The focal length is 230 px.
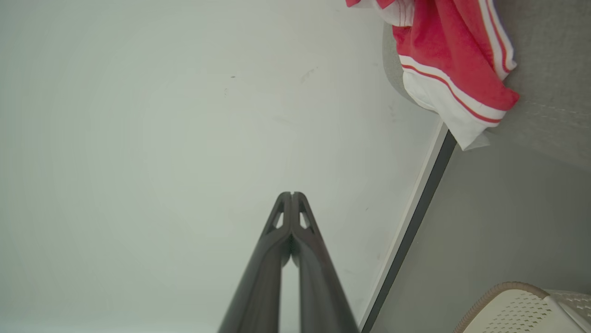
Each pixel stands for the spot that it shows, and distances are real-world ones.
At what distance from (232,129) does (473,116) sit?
19.14 inches

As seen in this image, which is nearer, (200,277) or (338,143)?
(338,143)

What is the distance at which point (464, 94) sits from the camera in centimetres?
17.7

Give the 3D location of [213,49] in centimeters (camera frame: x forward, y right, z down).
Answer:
(47.2, -17.1, -28.9)

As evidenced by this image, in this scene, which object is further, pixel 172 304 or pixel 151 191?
pixel 172 304

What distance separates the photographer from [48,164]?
0.554 metres

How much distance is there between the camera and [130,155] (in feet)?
1.854

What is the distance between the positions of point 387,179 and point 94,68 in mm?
758

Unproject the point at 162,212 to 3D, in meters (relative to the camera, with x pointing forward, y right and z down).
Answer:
(0.651, -0.382, 0.081)

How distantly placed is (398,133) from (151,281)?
36.45 inches

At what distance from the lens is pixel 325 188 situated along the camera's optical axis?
640 millimetres

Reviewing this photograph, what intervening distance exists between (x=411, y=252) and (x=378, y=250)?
0.122 m

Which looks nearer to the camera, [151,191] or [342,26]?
[342,26]

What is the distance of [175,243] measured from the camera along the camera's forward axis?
704 mm

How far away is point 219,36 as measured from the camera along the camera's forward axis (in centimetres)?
46.2

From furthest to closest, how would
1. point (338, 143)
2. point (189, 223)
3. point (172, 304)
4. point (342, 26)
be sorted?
1. point (172, 304)
2. point (189, 223)
3. point (338, 143)
4. point (342, 26)

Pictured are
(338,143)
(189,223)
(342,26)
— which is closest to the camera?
(342,26)

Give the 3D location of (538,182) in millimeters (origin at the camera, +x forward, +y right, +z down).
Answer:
(403, 473, -4)

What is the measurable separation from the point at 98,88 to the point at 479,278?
0.986m

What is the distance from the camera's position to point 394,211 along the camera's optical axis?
2.251ft

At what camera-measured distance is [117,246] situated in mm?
696

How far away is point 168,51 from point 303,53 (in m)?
0.287

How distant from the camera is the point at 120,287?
783 millimetres
